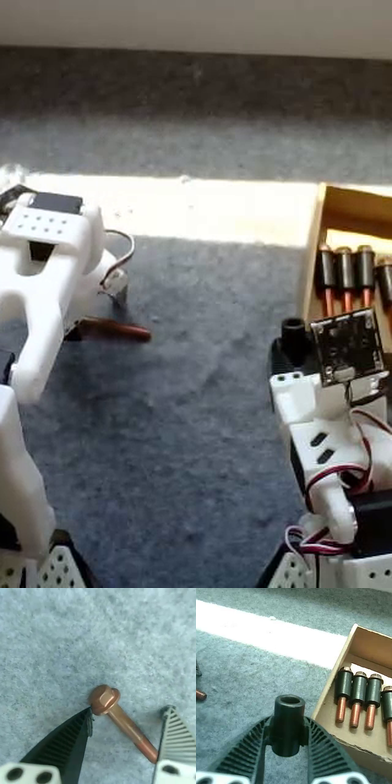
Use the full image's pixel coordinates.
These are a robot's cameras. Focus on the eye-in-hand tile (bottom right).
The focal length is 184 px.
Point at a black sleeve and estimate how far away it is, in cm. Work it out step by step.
Pixel: (288, 723)
Edges: (285, 757), (289, 694)
Apparent size = sqrt((289 - 285)^2 + (757 - 694)^2) = 63 px
Actual size: about 3.9 cm
Distance = focal length * actual size / apparent size = 184 * 3.9 / 63 = 11.4 cm
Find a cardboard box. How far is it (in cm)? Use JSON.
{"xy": [374, 649], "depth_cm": 25.6}
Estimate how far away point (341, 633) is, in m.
0.306
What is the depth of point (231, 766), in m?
0.081
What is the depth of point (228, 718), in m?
0.210
